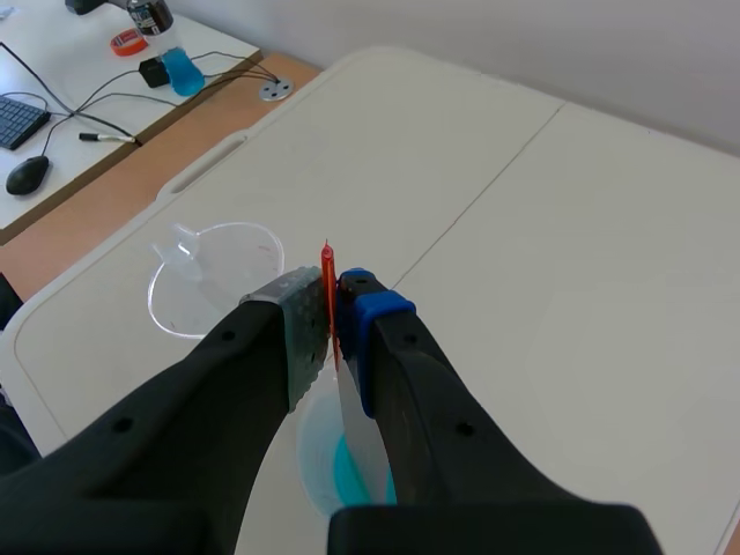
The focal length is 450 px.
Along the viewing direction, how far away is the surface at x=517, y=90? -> 47.5 cm
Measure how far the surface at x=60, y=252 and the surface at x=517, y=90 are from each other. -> 77.1 cm
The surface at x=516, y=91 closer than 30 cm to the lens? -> no
